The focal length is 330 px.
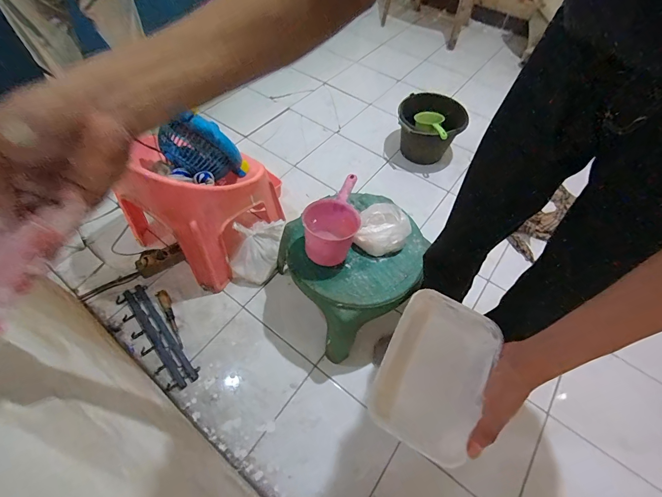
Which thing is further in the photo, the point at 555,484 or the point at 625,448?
the point at 625,448

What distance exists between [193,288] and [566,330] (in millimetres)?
1010

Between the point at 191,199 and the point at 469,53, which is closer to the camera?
the point at 191,199

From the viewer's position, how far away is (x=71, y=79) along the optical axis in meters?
0.220

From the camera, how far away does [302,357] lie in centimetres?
97.2

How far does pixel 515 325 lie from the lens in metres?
0.586

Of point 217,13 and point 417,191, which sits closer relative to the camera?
point 217,13

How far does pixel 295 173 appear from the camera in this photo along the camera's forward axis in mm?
1351

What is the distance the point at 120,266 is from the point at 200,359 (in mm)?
468

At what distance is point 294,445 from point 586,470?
0.753 metres

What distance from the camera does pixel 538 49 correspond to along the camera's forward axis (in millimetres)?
459

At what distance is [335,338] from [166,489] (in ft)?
1.684

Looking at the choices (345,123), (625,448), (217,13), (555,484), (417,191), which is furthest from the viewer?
(345,123)

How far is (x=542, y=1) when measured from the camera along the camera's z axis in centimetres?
162.6

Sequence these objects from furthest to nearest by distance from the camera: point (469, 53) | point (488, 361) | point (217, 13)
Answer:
point (469, 53), point (488, 361), point (217, 13)

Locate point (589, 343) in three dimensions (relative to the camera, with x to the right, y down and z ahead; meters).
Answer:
(0.272, 0.100, 0.343)

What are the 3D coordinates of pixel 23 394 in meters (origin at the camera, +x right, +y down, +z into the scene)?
(-0.258, 0.122, 0.274)

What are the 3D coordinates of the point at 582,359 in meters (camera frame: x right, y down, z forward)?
(0.263, 0.116, 0.341)

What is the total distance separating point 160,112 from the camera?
0.249 meters

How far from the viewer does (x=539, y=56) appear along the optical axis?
464 millimetres

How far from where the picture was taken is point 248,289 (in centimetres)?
107.1

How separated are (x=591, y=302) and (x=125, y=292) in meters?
1.159

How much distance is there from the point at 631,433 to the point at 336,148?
137.8cm
